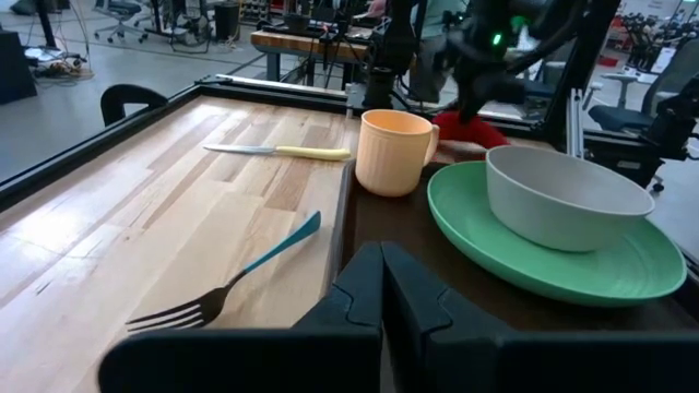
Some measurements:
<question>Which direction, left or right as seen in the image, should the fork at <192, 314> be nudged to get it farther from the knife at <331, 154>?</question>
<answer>Left</answer>
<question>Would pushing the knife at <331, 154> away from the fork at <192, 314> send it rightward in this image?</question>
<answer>Yes</answer>
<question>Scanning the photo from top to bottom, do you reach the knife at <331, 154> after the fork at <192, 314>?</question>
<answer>No</answer>
